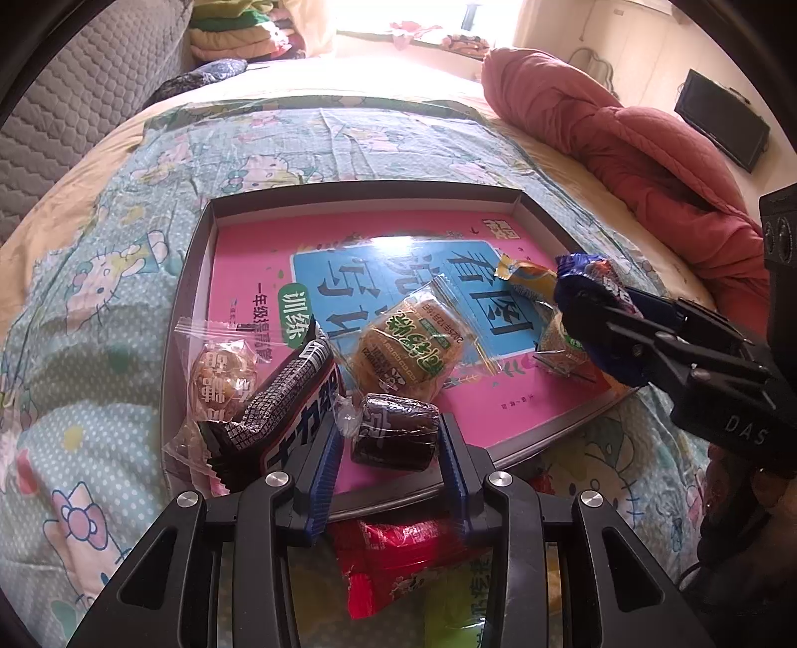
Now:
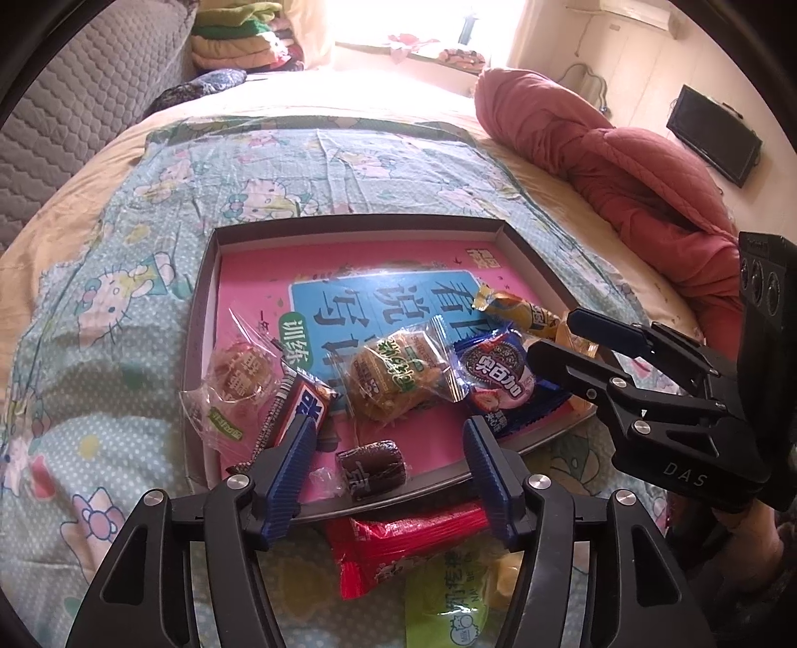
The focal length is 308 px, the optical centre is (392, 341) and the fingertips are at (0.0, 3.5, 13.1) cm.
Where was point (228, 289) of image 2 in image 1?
[224, 262]
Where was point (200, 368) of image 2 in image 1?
[189, 345]
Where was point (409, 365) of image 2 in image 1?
[431, 343]
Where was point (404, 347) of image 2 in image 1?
[419, 320]
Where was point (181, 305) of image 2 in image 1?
[173, 281]
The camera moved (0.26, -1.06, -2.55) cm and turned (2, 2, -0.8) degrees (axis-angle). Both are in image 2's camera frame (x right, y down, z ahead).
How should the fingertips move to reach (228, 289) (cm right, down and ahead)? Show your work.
In image 1: (224, 262)
Lens distortion: too large to triangulate
Depth by eye ≈ 21.3 cm
Right of the camera ≈ -12.7 cm
Down from the camera ≈ -4.1 cm
From the fingertips = (right, down, depth) - fingertips = (-12.7, -4.1, 21.3) - (0.0, 3.5, 13.1) = (-12.7, -7.6, 8.2) cm
Between the fingers? no
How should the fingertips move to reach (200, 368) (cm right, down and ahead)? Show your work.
In image 1: (189, 345)
Lens distortion: too large to triangulate
Depth by eye ≈ 15.9 cm
Right of the camera ≈ -11.5 cm
Down from the camera ≈ 1.6 cm
From the fingertips = (right, down, depth) - fingertips = (-11.5, 1.6, 15.9) - (0.0, 3.5, 13.1) = (-11.5, -1.9, 2.8) cm
Between the fingers? no
